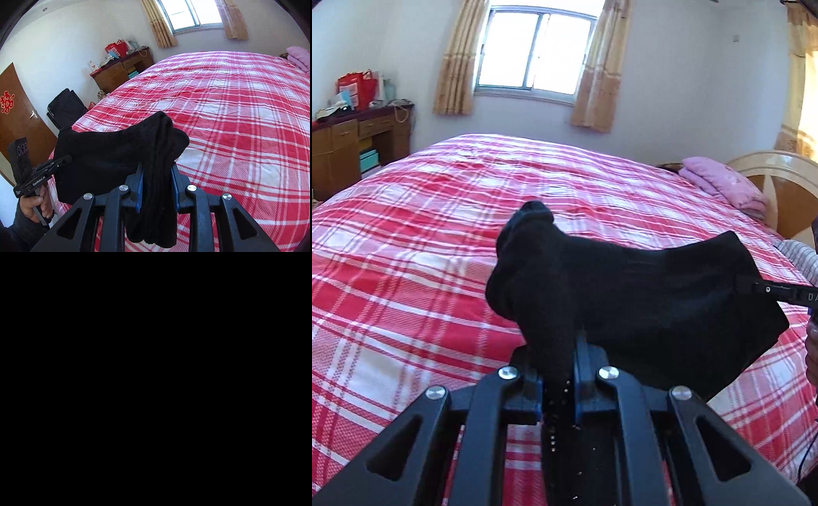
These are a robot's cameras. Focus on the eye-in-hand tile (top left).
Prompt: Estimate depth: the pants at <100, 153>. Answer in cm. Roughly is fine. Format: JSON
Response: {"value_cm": 18}

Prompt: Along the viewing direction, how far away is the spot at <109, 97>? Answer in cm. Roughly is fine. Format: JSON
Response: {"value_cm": 60}

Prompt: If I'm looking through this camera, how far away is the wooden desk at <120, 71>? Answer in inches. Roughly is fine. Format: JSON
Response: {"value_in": 67}

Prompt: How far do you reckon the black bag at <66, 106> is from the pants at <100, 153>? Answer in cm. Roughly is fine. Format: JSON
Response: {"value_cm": 198}

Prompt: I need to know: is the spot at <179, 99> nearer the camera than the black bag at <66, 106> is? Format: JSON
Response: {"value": true}

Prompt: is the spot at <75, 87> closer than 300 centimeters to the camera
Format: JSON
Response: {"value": true}

